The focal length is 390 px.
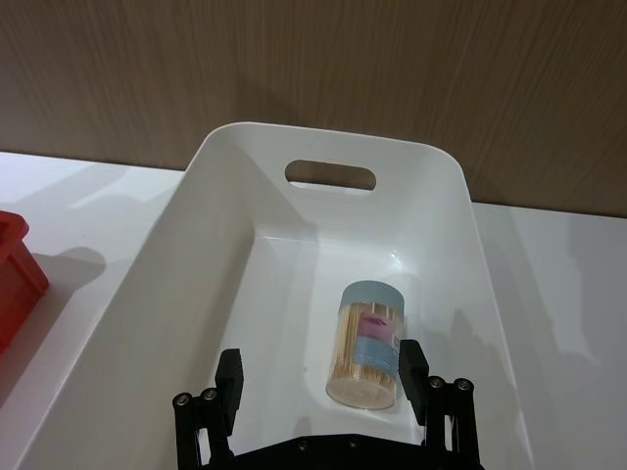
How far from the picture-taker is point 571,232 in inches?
16.32

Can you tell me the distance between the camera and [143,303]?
0.712 ft

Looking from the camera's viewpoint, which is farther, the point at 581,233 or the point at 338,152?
the point at 581,233

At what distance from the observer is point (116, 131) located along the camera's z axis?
0.425m

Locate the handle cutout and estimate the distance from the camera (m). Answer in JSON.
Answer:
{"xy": [330, 176], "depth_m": 0.438}

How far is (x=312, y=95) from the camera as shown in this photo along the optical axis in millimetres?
372

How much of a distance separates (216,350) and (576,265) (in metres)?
0.354

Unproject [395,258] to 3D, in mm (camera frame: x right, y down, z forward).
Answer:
(78, 22, 363)

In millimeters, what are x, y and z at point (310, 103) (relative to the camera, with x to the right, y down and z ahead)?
(-2, -130, 378)

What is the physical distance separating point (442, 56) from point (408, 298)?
212mm

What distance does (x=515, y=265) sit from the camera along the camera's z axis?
0.379 metres

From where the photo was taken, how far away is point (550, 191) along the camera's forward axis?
42.2 centimetres

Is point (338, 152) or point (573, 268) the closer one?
point (338, 152)

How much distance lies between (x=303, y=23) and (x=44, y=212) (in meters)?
0.318

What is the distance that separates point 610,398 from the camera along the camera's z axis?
0.291 metres

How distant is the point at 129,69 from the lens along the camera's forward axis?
0.370m

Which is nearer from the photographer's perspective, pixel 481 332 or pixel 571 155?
pixel 481 332

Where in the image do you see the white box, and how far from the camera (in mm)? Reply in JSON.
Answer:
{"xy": [226, 216], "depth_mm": 335}

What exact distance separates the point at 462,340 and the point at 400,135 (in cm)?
23.0
